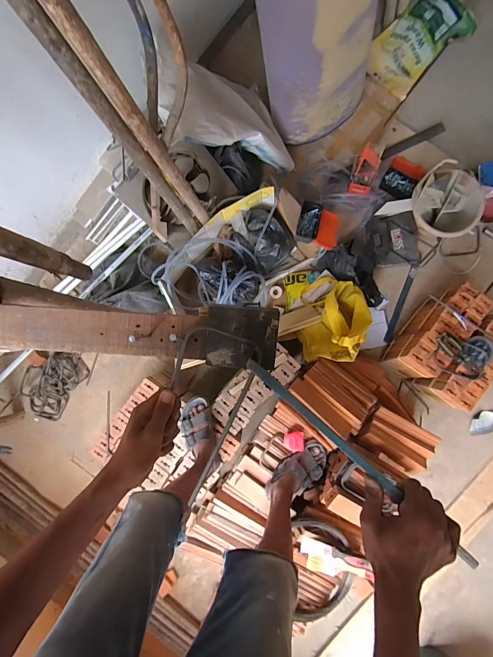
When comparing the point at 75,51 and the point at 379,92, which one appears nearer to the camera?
the point at 75,51

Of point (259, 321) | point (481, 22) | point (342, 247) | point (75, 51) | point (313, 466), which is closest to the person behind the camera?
point (259, 321)

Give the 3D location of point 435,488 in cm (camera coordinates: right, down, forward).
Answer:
(78.1, 66.1, 133.4)

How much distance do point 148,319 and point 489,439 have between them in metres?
1.51

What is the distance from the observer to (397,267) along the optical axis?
4.396 feet

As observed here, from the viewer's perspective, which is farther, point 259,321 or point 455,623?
point 455,623

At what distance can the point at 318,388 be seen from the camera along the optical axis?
1.10 metres

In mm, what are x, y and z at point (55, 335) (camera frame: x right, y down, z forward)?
(-255, 9, 416)

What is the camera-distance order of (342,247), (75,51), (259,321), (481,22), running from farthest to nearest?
(481,22)
(342,247)
(75,51)
(259,321)

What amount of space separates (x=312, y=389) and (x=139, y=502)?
0.64 metres

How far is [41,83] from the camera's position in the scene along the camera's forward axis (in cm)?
86.5

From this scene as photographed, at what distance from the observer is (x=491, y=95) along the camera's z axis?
1.51m

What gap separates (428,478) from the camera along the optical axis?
1348 mm

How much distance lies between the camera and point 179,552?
1.35 m

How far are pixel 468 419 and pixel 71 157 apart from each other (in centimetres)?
181.0

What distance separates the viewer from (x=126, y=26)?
0.79 meters

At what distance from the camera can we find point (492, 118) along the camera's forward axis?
1539 mm

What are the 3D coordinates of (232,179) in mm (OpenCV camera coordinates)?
(-56, -591, 1256)

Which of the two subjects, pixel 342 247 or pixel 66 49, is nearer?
pixel 66 49

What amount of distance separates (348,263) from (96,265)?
40.35 inches

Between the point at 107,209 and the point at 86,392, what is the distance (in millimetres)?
774

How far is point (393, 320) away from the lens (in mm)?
1336

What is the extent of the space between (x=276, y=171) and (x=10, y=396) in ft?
4.97
